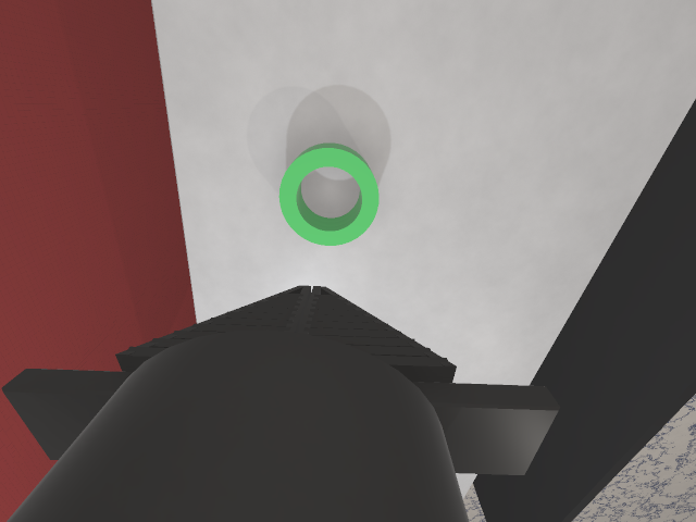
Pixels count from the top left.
| the surface at (694,15) depth value | 31.1 cm |
| estimated depth of the surface at (541,166) | 37.9 cm |
| the surface at (617,174) distance to camera | 38.6 cm |
| the surface at (585,131) camera range | 36.1 cm |
| the surface at (518,518) ↔ the surface at (546,203) distance | 75.4 cm |
| the surface at (263,20) / the surface at (585,131) distance | 38.8 cm |
